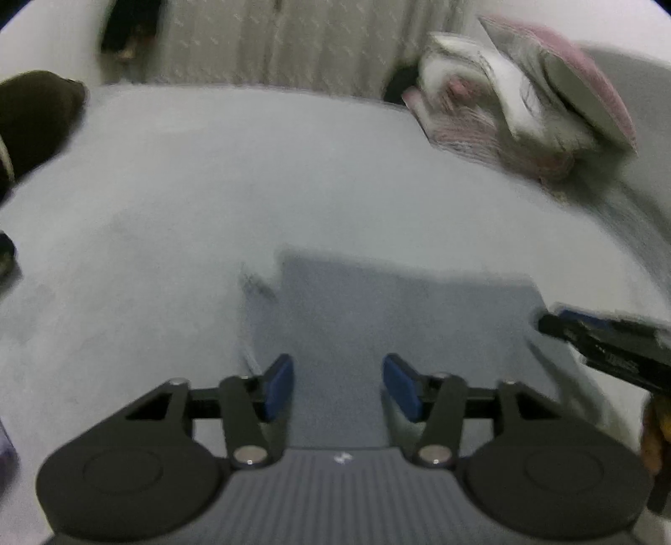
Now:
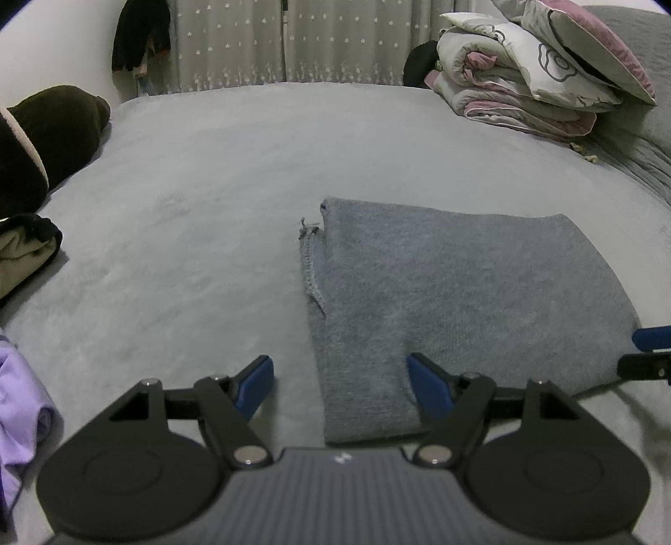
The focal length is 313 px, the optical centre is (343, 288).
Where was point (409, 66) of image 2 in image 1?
[389, 80]
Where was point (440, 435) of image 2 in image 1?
on the gripper
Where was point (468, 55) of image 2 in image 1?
[449, 81]
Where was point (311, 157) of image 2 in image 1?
[274, 184]
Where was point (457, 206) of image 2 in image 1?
[415, 254]
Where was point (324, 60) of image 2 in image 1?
[306, 66]
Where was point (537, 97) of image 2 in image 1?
[514, 134]
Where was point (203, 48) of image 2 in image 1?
[189, 40]
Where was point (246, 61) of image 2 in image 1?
[230, 58]
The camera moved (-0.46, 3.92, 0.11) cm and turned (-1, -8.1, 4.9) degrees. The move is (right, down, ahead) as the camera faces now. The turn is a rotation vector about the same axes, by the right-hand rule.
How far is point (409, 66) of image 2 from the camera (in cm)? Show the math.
Match in image 1: (389, 80)
Lens distortion: too large to triangulate
Depth ≈ 149.5 cm
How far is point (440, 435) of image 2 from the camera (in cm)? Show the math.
Match in image 1: it moves with the camera, so can't triangulate
Depth ≈ 6.6 cm
